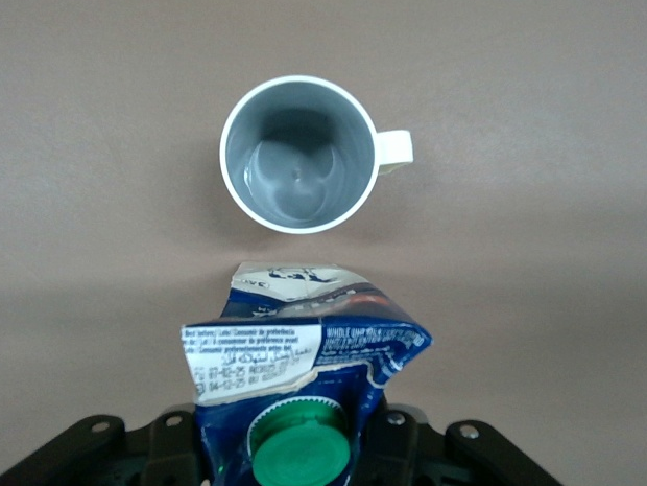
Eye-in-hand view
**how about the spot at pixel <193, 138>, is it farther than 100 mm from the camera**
Yes

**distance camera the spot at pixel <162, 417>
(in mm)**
117 mm

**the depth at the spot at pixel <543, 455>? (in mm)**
328 mm

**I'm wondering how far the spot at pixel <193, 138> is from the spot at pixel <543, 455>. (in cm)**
37.5 cm

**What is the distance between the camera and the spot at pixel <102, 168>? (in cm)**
28.7 cm

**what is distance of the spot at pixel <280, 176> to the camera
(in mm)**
283 mm

